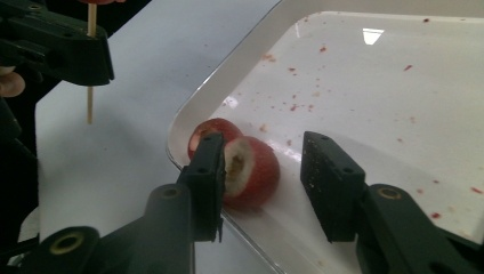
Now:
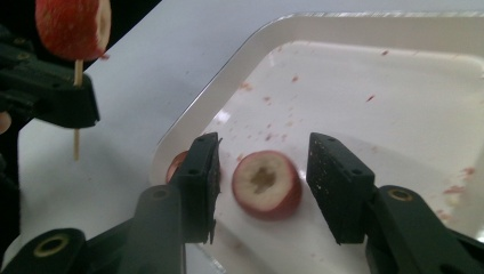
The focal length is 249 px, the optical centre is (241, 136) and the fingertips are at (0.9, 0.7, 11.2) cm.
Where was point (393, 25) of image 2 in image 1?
out of view
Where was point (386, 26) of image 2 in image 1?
out of view
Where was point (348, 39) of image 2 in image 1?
[384, 7]
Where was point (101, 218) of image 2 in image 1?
[116, 191]
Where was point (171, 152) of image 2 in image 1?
[191, 124]
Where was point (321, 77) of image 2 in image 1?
[352, 47]
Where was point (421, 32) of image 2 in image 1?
out of view
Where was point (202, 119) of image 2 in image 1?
[221, 91]
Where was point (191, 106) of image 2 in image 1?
[208, 79]
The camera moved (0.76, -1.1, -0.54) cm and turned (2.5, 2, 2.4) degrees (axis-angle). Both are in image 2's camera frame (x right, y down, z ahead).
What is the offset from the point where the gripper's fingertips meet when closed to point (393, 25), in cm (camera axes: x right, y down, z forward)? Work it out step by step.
Same point in image 1: out of view, so can't triangulate
Estimated depth: about 13.1 cm
Right of the camera = (x - centre x) * depth / focal length = (393 - 241) * 13.1 / 249 = 8.0 cm
Down from the camera = (y - centre y) * depth / focal length = (25 - 136) * 13.1 / 249 = -5.8 cm
From the fingertips = (right, down, depth) - fingertips = (8.0, -5.8, 13.1) - (0.9, 0.7, 11.2) = (7.1, -6.5, 1.9) cm
Between the fingers? no
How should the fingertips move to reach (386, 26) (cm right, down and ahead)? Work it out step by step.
Same point in image 1: out of view, so can't triangulate
Estimated depth: about 13.3 cm
Right of the camera = (x - centre x) * depth / focal length = (386 - 241) * 13.3 / 249 = 7.7 cm
Down from the camera = (y - centre y) * depth / focal length = (26 - 136) * 13.3 / 249 = -5.9 cm
From the fingertips = (right, down, depth) - fingertips = (7.7, -5.9, 13.3) - (0.9, 0.7, 11.2) = (6.8, -6.6, 2.1) cm
Between the fingers? no
